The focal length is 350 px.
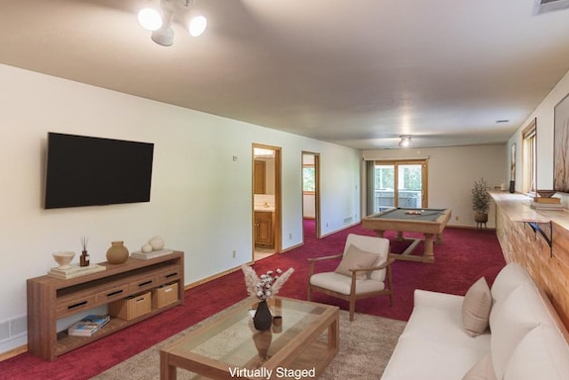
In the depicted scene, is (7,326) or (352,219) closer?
(7,326)

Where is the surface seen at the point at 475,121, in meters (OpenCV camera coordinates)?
(3.02, -1.10, 5.60)

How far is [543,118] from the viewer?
4083 mm

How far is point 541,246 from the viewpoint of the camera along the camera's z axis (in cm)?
282

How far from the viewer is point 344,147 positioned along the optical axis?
999cm

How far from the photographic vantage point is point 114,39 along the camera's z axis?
225 centimetres

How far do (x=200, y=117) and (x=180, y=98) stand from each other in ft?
2.68

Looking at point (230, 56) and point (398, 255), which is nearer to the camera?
point (230, 56)

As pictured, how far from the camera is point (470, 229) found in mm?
9662

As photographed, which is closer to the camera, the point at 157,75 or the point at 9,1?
the point at 9,1

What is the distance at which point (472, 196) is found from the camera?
9835 millimetres

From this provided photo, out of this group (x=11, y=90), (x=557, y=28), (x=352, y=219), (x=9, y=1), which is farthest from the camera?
(x=352, y=219)

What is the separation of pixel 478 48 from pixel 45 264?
13.0 ft

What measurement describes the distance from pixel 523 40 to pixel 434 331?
6.71 ft

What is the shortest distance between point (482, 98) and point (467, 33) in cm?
214

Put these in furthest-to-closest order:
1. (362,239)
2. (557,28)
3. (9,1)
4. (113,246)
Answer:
(362,239)
(113,246)
(557,28)
(9,1)

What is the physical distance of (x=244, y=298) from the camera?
4246 millimetres

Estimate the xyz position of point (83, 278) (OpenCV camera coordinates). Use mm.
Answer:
(-1776, 784, 3007)

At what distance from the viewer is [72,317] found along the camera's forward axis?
10.7ft

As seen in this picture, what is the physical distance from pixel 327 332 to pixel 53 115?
3.18 meters

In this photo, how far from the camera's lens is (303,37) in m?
2.24

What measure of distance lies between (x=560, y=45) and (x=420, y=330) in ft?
7.17

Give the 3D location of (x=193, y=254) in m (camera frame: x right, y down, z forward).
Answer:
(-1.25, 0.89, 4.73)
